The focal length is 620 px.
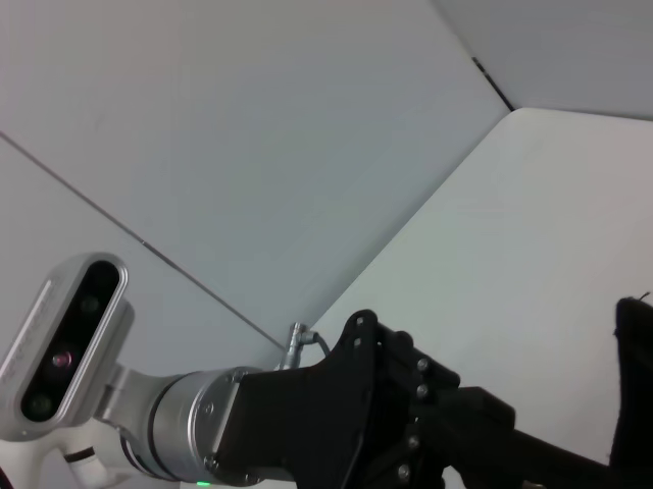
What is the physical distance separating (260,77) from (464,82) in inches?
9.61

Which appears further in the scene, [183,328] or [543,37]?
[183,328]

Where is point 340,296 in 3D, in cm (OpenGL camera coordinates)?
(0.8, -5.9, -71.6)

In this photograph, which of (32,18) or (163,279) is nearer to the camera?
(32,18)

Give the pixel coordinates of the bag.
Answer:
(634,387)

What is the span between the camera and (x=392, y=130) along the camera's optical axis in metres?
0.714

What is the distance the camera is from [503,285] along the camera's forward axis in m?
0.544

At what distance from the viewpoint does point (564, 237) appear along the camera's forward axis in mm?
530

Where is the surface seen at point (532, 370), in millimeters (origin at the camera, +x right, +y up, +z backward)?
(148, -93, -463)

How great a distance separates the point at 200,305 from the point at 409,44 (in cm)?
37.4

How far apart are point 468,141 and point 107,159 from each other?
1.355 ft

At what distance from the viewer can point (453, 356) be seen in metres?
0.532

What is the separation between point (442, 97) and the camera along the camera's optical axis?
0.723 metres

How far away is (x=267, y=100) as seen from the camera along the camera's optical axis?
2.148 ft

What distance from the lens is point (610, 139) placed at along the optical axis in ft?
1.888

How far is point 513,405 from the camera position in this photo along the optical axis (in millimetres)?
454

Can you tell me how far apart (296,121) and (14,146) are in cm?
27.6
